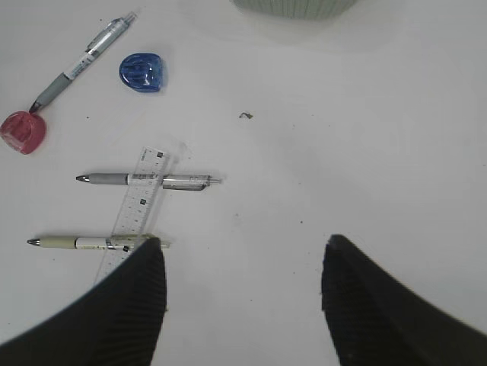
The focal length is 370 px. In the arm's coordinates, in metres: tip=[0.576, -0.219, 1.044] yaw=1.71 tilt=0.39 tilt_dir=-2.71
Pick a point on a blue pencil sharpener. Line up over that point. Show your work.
Blue pencil sharpener: pixel (141, 70)
Spot straight below the gripper: (266, 180)
Gap right in the image ≈ -0.125 m
Gap up in the image ≈ 0.109 m
Image right, in the arm's axes = (cos(yaw), sin(yaw)) = (cos(1.71), sin(1.71)) = (-0.139, 0.990)
Image up, in the arm's axes = (-sin(yaw), cos(yaw)) = (-0.990, -0.139)
Move = gap right × image right + gap up × image up = -0.125 × (-0.139, 0.990) + 0.109 × (-0.990, -0.139) = (-0.091, -0.139) m
Target = tip + move = (0.576, -0.219) + (-0.091, -0.139) = (0.485, -0.358) m
Length of the move = √((-0.091)² + (-0.139)²) = 0.166 m
Lined up before moving (within 0.02 m)? 0.166 ≥ 0.02, so no
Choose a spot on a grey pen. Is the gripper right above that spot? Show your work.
Grey pen: pixel (117, 26)
Spot straight below the gripper: (266, 180)
Gap right in the image ≈ -0.154 m
Gap up in the image ≈ 0.157 m
Image right, in the arm's axes = (cos(yaw), sin(yaw)) = (cos(1.71), sin(1.71)) = (-0.139, 0.990)
Image up, in the arm's axes = (-sin(yaw), cos(yaw)) = (-0.990, -0.139)
Move = gap right × image right + gap up × image up = -0.154 × (-0.139, 0.990) + 0.157 × (-0.990, -0.139) = (-0.134, -0.174) m
Target = tip + move = (0.576, -0.219) + (-0.134, -0.174) = (0.442, -0.393) m
Length of the move = √((-0.134)² + (-0.174)²) = 0.220 m
Lined up (within 0.02 m)? 0.220 ≥ 0.02, so no
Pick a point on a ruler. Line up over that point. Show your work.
Ruler: pixel (139, 198)
Spot straight below the gripper: (266, 180)
Gap right in the image ≈ -0.128 m
Gap up in the image ≈ -0.018 m
Image right, in the arm's axes = (cos(yaw), sin(yaw)) = (cos(1.71), sin(1.71)) = (-0.139, 0.990)
Image up, in the arm's axes = (-sin(yaw), cos(yaw)) = (-0.990, -0.139)
Move = gap right × image right + gap up × image up = -0.128 × (-0.139, 0.990) + (-0.018) × (-0.990, -0.139) = (0.036, -0.124) m
Target = tip + move = (0.576, -0.219) + (0.036, -0.124) = (0.612, -0.343) m
Length of the move = √(0.036² + (-0.124)²) = 0.129 m
Lined up before moving (within 0.02 m)? 0.129 ≥ 0.02, so no
